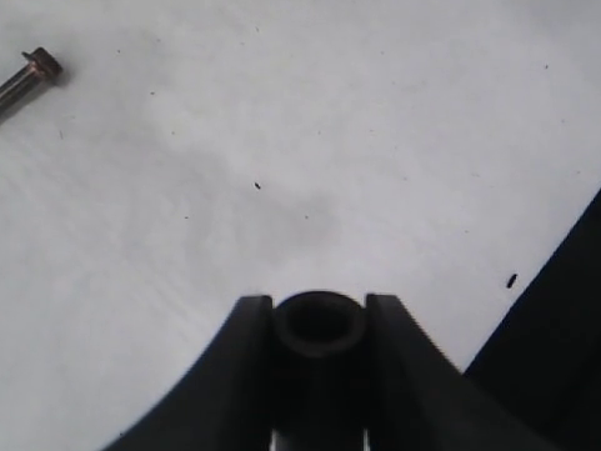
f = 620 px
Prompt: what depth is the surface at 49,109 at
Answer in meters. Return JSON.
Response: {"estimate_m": 0.301}

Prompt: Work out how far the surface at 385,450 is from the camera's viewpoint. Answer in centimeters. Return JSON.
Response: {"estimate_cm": 9.8}

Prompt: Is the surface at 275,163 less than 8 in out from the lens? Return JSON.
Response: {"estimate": false}

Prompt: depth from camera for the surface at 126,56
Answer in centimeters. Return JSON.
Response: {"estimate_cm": 31.1}

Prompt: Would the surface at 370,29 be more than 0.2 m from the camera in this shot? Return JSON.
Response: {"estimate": true}

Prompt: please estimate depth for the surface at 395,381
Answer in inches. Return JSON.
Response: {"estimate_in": 3.5}

